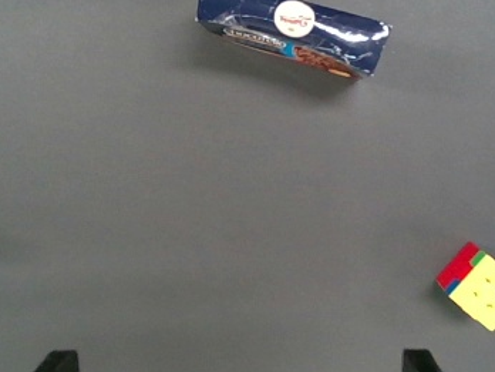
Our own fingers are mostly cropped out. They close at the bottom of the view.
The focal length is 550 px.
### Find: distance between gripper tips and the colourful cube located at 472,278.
431 mm

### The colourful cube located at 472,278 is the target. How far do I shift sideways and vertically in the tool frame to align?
205 mm right and 98 mm down

